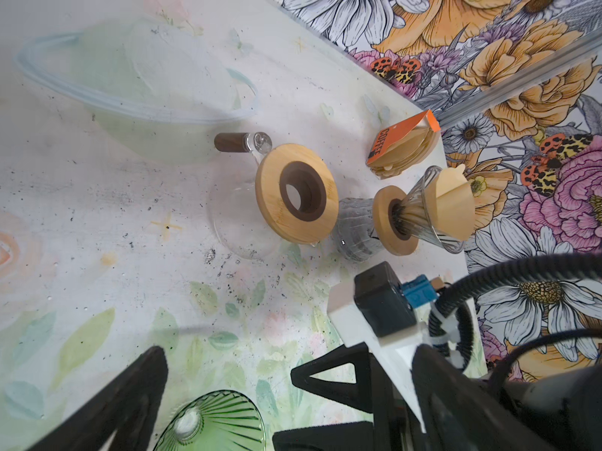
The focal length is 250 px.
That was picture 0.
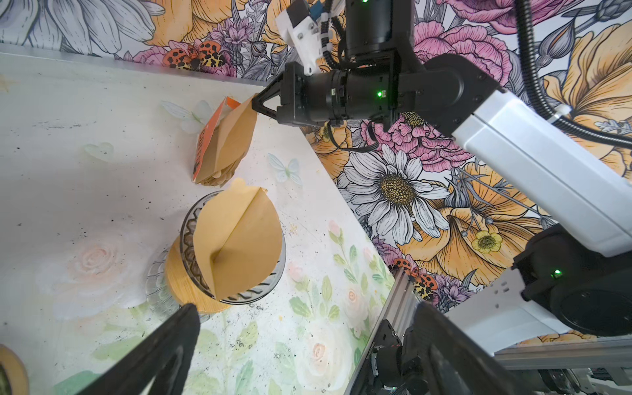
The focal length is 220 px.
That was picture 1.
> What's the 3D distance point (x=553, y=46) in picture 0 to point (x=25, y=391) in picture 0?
1.122m.
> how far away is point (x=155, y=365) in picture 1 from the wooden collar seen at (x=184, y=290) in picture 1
0.186m.
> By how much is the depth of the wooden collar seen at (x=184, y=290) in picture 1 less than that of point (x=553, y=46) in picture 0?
0.428m.
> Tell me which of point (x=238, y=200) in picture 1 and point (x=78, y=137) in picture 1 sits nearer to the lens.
Point (x=238, y=200) in picture 1.
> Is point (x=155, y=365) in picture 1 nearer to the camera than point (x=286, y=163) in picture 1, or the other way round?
Point (x=155, y=365) in picture 1.
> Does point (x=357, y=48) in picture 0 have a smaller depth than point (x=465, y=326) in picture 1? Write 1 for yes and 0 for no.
0
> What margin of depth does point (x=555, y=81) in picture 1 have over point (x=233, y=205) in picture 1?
0.211m.
